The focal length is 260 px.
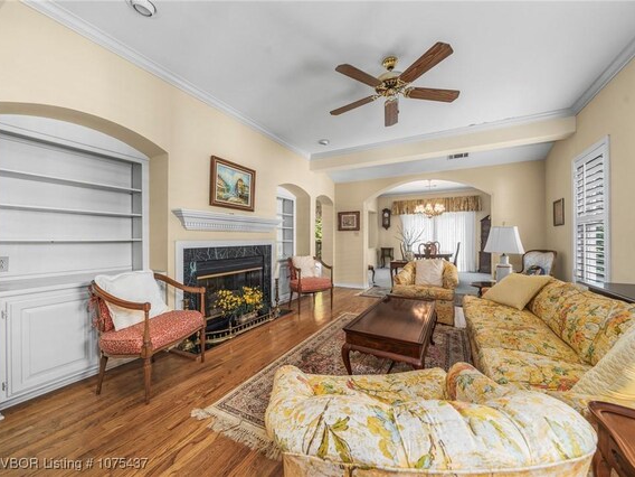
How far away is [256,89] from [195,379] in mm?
2790

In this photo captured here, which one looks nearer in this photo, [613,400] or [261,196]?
[613,400]

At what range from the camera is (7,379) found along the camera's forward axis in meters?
1.79

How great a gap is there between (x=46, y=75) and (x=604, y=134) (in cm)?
476

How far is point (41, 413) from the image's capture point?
5.81 ft

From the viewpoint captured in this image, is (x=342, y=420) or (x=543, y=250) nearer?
(x=342, y=420)

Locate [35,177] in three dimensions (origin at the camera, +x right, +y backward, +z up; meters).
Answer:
(-2.21, -2.18, 0.48)

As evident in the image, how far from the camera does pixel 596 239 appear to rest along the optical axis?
8.80ft

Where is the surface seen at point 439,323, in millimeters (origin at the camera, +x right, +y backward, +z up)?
(1592, -3233, -1088)

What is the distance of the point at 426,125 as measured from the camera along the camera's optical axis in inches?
137

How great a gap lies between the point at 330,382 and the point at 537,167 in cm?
531

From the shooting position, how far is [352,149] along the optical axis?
14.5 ft

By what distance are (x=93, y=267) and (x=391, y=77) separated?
3.14 m

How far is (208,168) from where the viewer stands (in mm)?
3036

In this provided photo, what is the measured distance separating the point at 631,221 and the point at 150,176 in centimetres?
448

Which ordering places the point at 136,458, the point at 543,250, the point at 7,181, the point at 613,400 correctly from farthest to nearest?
the point at 543,250 > the point at 7,181 > the point at 136,458 > the point at 613,400

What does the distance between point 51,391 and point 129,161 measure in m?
2.00

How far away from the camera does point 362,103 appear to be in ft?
8.01

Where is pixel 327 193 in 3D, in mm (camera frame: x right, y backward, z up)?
(240, -5610, 980)

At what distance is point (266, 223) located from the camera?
12.5 feet

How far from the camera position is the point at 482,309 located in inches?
94.1

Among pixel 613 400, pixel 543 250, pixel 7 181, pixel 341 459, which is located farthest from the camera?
pixel 543 250
